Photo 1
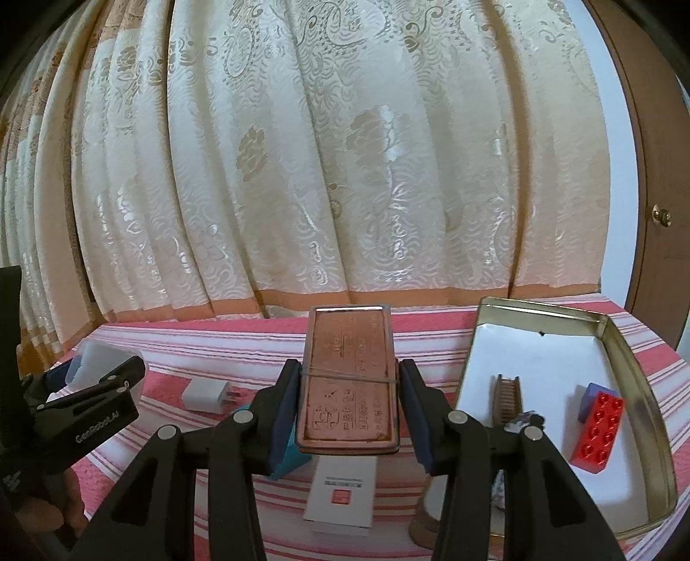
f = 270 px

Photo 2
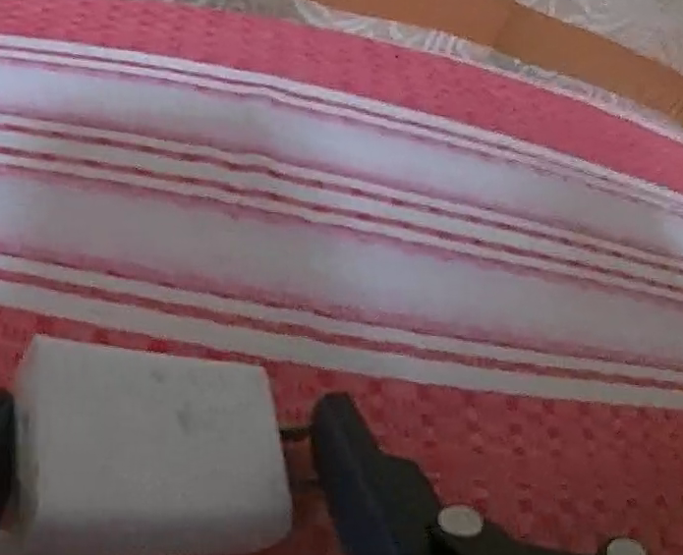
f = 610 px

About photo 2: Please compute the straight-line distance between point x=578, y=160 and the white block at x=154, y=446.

~225 mm

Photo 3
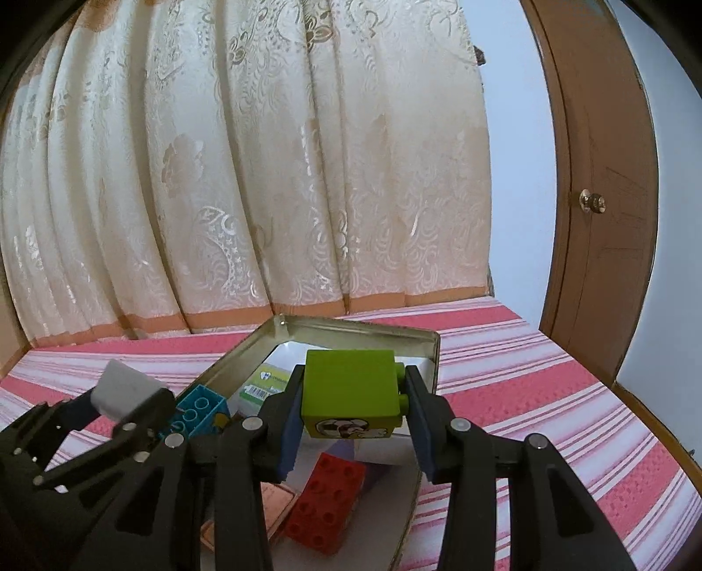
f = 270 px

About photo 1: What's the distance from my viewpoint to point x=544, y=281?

~377 mm

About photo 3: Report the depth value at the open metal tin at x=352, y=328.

~299 mm

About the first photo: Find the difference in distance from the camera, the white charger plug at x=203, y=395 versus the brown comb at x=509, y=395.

~34 mm

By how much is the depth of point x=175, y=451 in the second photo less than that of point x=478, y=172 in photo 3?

240 mm

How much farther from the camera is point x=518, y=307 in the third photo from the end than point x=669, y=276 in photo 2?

67 mm

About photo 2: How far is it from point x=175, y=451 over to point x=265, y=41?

~183 mm

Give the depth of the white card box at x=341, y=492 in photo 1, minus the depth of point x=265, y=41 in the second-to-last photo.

-99 mm

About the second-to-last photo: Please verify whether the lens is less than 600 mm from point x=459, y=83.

yes

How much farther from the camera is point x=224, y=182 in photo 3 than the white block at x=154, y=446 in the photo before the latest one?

204 mm

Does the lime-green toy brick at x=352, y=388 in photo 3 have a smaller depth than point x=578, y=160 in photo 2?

yes

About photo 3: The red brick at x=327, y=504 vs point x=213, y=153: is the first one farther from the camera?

no

